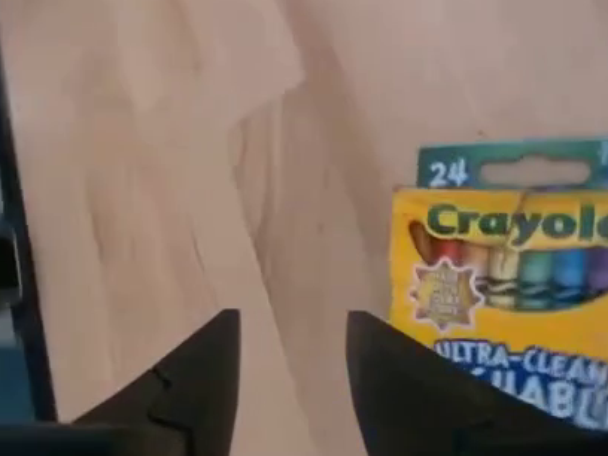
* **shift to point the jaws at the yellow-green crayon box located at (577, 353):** right: 73mm and down: 14mm
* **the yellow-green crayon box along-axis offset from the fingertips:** 11mm
